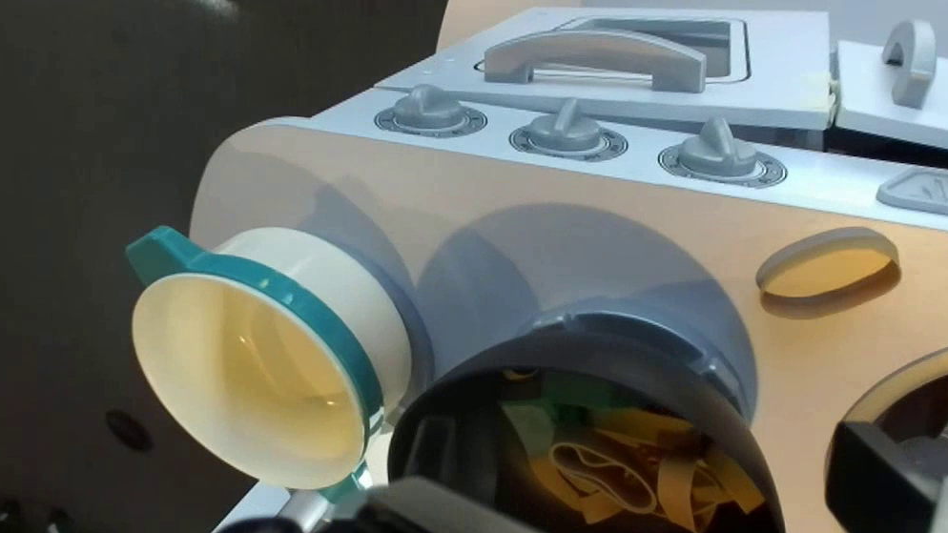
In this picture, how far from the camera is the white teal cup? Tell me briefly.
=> Along the camera's viewing axis, the white teal cup is 38.7 centimetres out.
